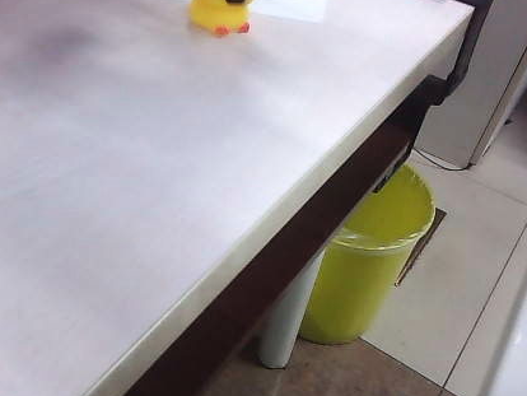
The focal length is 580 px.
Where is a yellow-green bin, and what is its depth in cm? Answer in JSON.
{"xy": [369, 250], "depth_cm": 87.6}
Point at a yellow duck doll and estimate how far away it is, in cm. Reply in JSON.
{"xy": [214, 14], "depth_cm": 34.9}
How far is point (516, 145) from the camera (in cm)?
153.2
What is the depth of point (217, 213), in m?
0.252
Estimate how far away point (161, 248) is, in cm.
23.6
